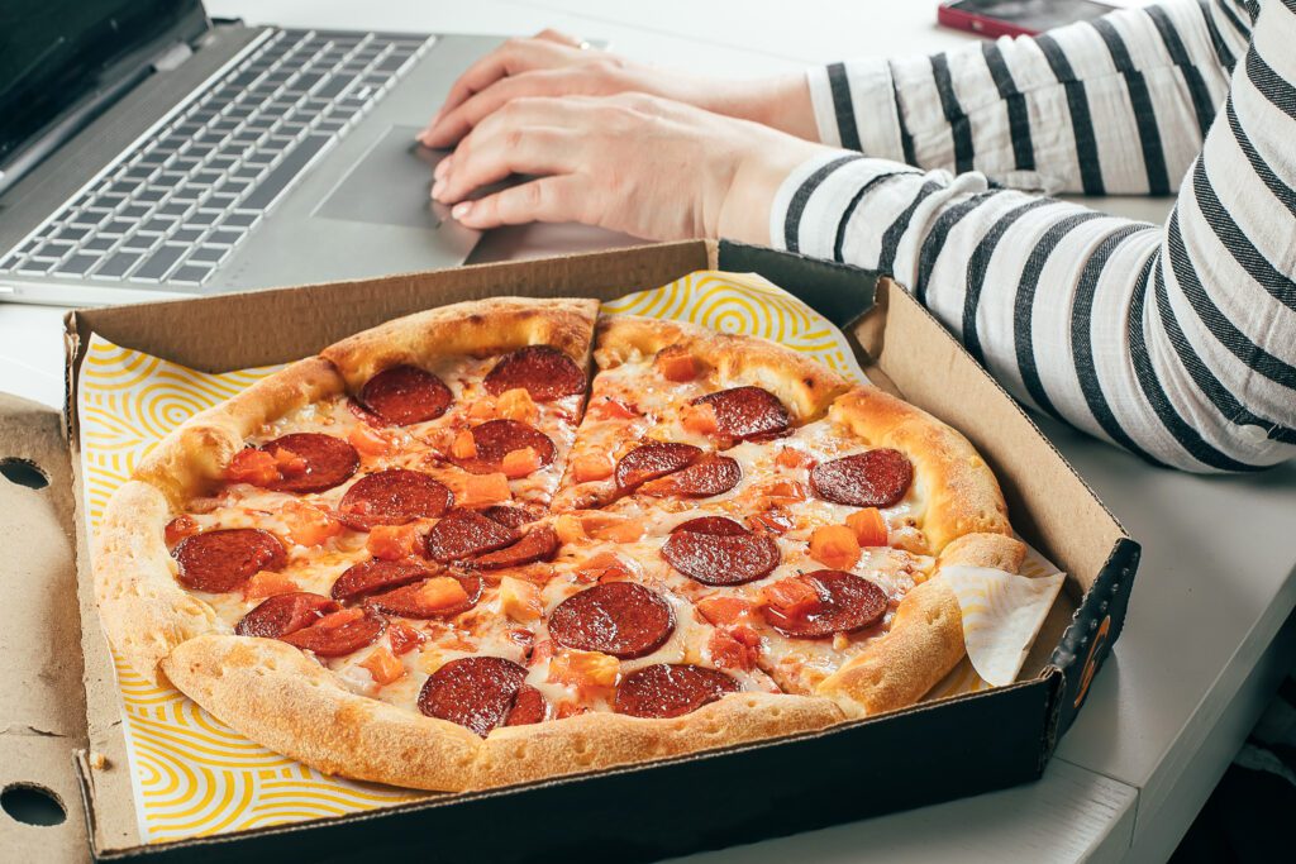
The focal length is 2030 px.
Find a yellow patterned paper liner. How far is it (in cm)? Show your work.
Location: (194, 739)
Opposite edges: (123, 692), (776, 287)
Size in pixels = √((776 − 123)² + (692 − 287)²) = 768 px
Physical size ≈ 25.5 cm
Depth = focal length × physical size / size in pixels = 2030 × 25.5 / 768 = 67.4 cm
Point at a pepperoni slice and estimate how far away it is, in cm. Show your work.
Location: (833, 606)
Opposite edges: (770, 624), (885, 592)
Size in pixels = √((885 − 770)² + (624 − 592)²) = 119 px
Physical size ≈ 4.1 cm
Depth = focal length × physical size / size in pixels = 2030 × 4.1 / 119 = 69.9 cm
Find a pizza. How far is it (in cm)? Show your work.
Location: (547, 550)
Opposite edges: (94, 563), (1008, 531)
Size in pixels = √((1008 − 94)² + (563 − 531)²) = 915 px
Physical size ≈ 33.2 cm
Depth = focal length × physical size / size in pixels = 2030 × 33.2 / 915 = 73.7 cm
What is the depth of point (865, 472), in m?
0.772
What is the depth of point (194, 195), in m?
0.970
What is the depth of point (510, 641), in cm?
69.7
